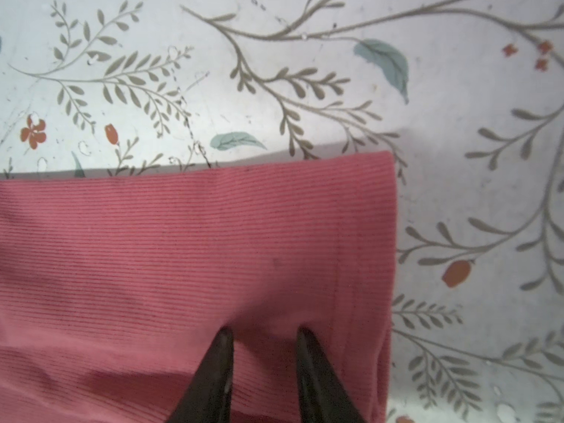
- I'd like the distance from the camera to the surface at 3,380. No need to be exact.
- 5 in
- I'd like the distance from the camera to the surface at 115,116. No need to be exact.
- 4 in
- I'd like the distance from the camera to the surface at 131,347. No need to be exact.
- 4 in
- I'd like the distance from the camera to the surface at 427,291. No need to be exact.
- 4 in
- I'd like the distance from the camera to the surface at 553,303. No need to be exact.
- 4 in
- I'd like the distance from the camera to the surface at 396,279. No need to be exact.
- 4 in
